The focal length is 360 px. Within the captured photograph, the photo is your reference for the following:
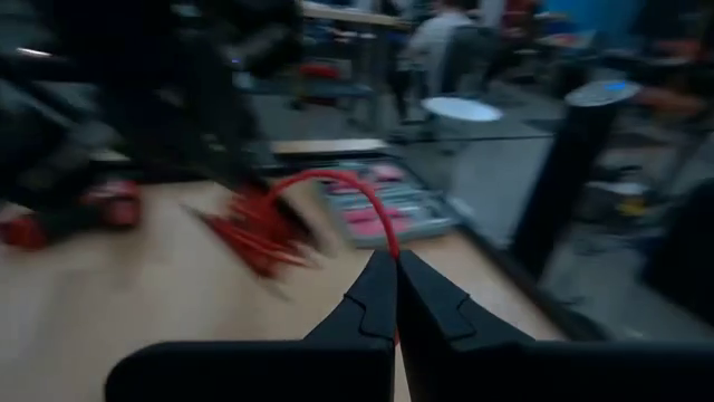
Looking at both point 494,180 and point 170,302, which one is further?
point 494,180

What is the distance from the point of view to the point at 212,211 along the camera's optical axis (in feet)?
2.03

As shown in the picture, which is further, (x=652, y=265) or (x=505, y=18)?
(x=505, y=18)

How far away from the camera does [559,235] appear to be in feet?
3.47

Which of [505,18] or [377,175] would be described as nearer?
[377,175]

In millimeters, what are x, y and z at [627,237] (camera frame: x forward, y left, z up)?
(2212, -1647, -212)

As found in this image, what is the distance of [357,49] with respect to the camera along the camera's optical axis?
3.26 m

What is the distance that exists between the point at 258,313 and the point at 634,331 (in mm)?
1830

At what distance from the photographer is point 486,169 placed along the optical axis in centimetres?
298.3

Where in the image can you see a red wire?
(363, 190)

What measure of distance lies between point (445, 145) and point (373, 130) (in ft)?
2.22

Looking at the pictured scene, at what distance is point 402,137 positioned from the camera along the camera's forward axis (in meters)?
3.28

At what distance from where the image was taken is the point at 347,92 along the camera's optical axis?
3.19 m

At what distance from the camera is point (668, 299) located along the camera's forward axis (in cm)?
178.7

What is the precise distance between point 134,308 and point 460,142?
3159mm

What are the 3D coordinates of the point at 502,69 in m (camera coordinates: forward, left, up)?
(4.609, -1.820, 1.699)

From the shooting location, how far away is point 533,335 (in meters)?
0.47

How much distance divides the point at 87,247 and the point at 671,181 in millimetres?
3124
